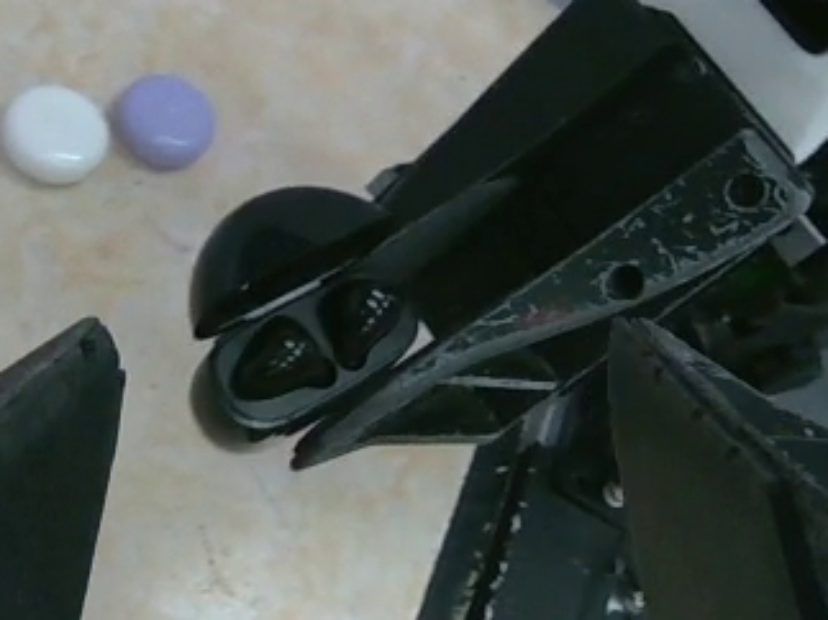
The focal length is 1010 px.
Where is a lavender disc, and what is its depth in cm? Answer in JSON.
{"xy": [162, 121], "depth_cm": 49.3}
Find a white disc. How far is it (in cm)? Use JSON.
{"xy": [57, 137], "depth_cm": 46.2}
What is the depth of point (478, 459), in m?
0.512
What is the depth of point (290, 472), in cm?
45.7
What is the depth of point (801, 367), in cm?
46.3
